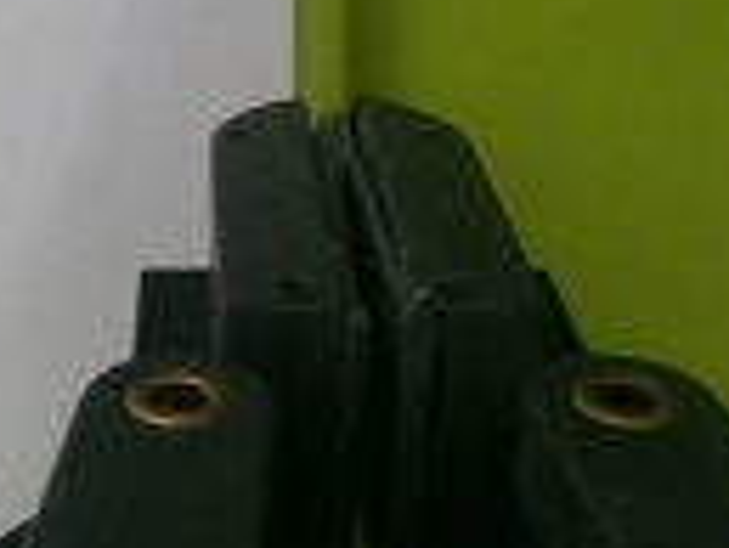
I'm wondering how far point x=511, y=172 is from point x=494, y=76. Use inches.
About 0.3 in.
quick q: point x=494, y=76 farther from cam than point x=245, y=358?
Yes.
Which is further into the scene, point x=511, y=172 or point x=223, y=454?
Point x=511, y=172.
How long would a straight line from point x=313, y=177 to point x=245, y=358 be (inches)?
About 0.8 in.
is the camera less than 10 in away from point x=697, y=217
Yes.
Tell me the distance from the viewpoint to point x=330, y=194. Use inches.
About 3.5 in.
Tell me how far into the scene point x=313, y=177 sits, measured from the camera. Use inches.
About 3.5 in.
